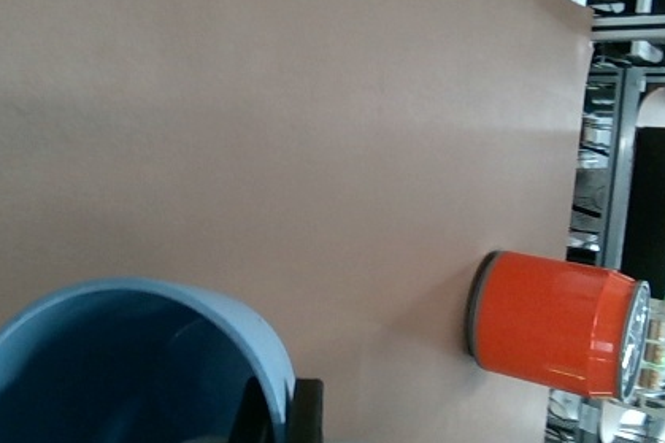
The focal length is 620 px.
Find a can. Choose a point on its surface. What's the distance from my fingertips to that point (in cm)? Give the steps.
Where the fingertips would meet: at (283, 437), depth ≈ 16.4 cm
Can: at (553, 326), depth ≈ 79.5 cm
Forward = object depth - fingertip depth = 79.5 - 16.4 = 63.1 cm
Right of the fingertips ≈ 30.9 cm
Down from the fingertips ≈ 9.5 cm
Total distance = sqrt(forward^2 + right^2 + down^2) = sqrt(63.1^2 + 30.9^2 + 9.5^2) = 70.9 cm
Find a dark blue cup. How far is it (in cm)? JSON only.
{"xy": [113, 407], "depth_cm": 19.8}
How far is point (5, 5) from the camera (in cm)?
31.6
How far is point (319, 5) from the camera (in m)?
0.524
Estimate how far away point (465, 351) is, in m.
0.883
